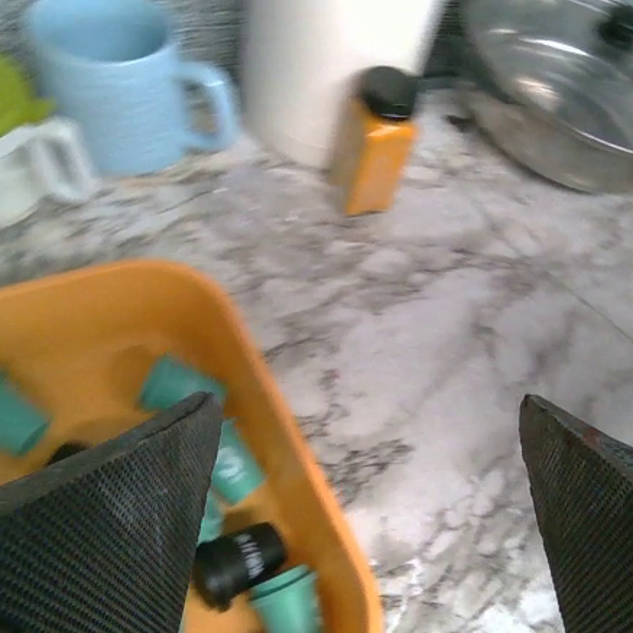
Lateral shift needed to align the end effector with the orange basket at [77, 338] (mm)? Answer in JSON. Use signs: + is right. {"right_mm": -163}
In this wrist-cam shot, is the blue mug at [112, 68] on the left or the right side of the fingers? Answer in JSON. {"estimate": "left"}
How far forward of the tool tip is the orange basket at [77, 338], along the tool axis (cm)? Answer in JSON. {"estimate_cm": 12.3}
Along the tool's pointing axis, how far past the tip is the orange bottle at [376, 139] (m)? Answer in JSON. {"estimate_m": 0.269}
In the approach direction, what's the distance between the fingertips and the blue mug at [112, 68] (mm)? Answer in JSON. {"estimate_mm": 261}
